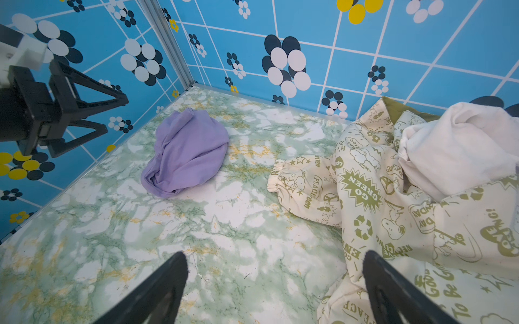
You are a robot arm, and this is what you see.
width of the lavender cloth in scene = 19.1 cm
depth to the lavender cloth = 45.0 cm
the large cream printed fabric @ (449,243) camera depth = 22.8 cm
